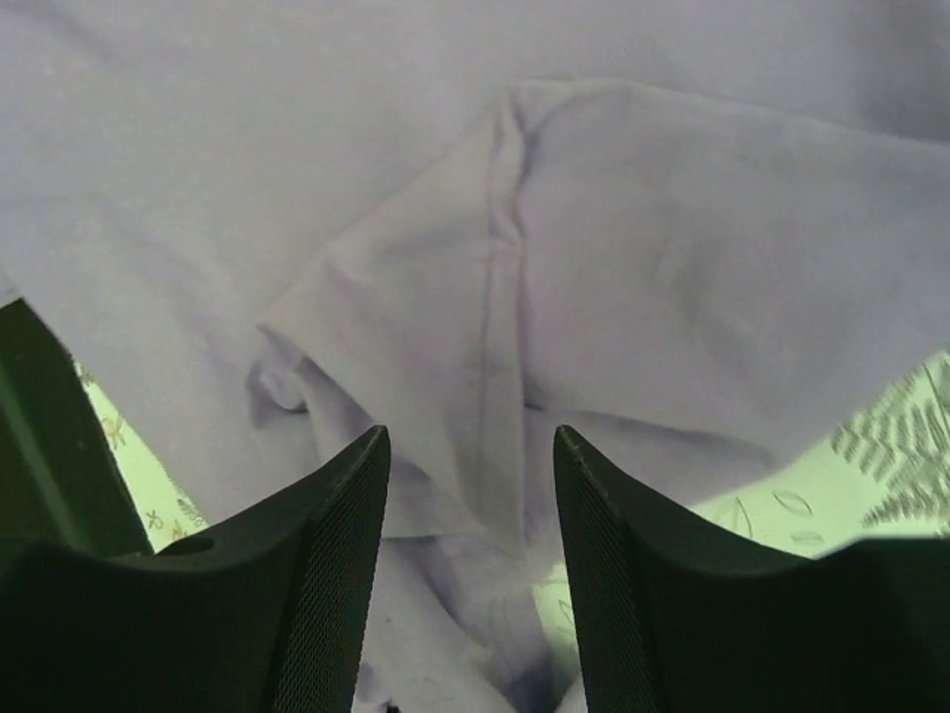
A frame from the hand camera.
### Quick one: lateral offset from the jaws to the folded-over sleeve at (653, 253) (centimetres)? A rough figure will do. Leave out the unit. Use signs: + is left.
-6

### Along the approach direction, how far is the folded-over sleeve at (653, 253) past the fingertips (centimetres)? A rough figure will do. Leave out the unit.
6

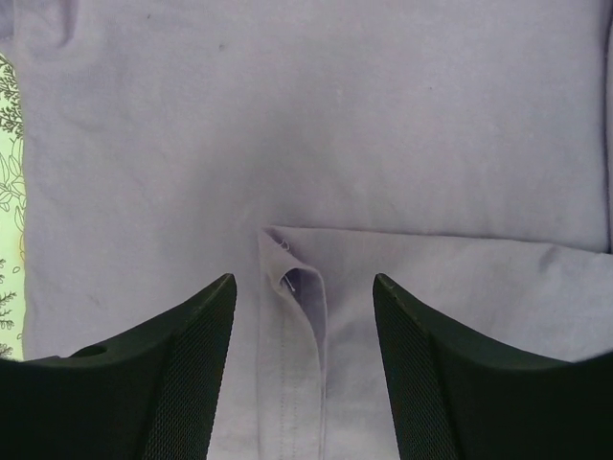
### Along the approach direction, how far is the t-shirt at (316, 125) past the fingertips (centimetres)? A rough figure will do. Leave out the unit.
8

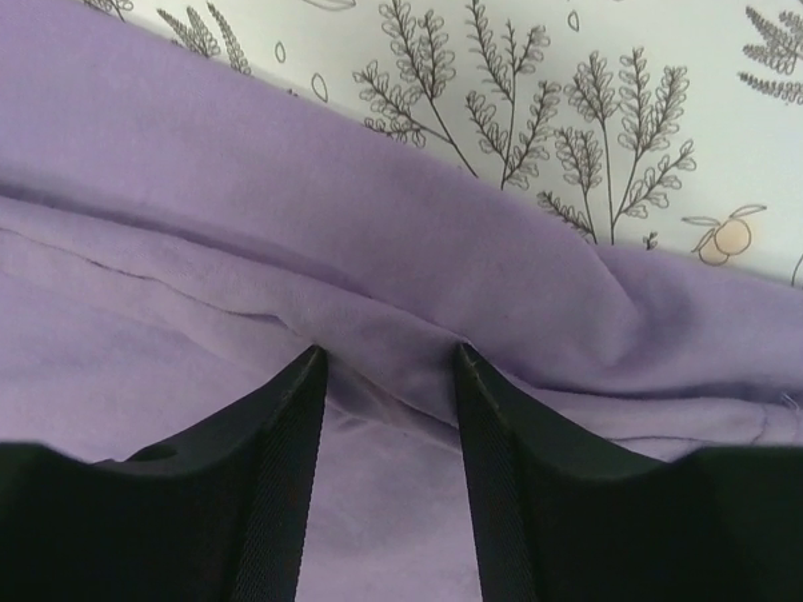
### Along the approach direction, how far is the cloth at (167, 162) past the fingertips (centimetres)? A rough figure will do. Leave out the unit.
4

